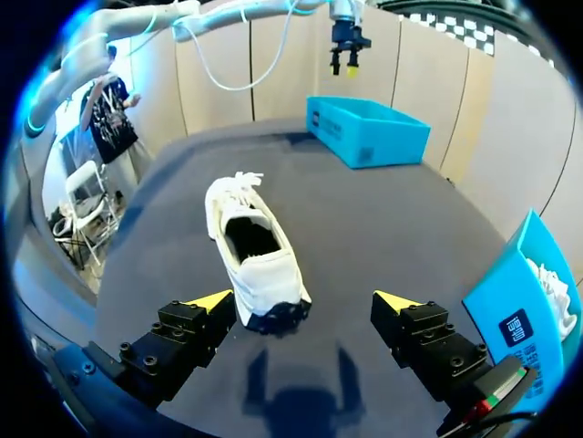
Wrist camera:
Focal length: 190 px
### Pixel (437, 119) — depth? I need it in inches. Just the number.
61

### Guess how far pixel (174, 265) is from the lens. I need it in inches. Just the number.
10

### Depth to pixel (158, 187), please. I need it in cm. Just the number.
43

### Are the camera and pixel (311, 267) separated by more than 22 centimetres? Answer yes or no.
Yes

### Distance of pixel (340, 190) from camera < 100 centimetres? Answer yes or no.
Yes

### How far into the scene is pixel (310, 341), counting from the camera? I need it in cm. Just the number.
20

